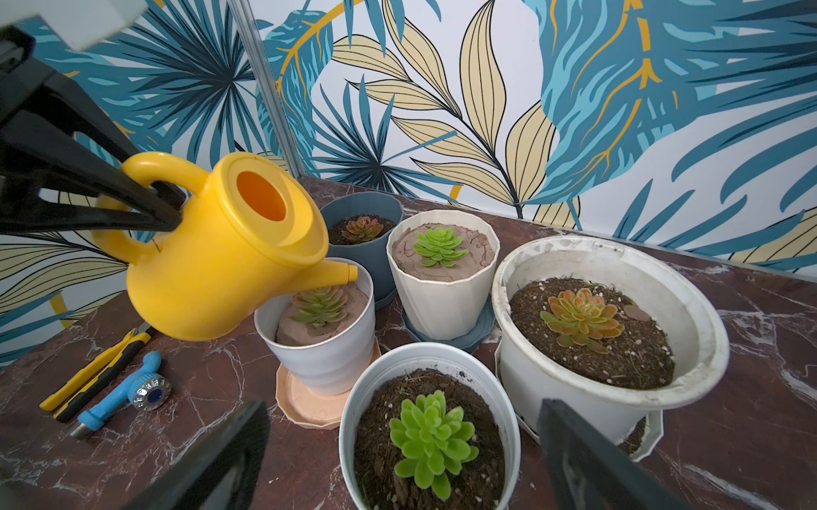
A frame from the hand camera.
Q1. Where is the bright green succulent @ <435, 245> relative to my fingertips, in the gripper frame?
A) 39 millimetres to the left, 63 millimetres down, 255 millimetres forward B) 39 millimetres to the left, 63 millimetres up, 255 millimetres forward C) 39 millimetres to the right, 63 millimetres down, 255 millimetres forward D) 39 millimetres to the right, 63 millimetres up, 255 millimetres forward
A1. C) 39 millimetres to the right, 63 millimetres down, 255 millimetres forward

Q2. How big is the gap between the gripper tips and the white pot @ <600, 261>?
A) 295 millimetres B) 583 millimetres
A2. A) 295 millimetres

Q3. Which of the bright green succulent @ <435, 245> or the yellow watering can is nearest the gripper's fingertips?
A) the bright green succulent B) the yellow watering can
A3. B) the yellow watering can

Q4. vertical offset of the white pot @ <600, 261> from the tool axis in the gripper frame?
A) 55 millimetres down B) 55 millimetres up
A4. A) 55 millimetres down

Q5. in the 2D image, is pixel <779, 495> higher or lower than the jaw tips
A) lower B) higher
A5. A) lower

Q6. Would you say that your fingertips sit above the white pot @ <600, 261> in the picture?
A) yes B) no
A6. B) no

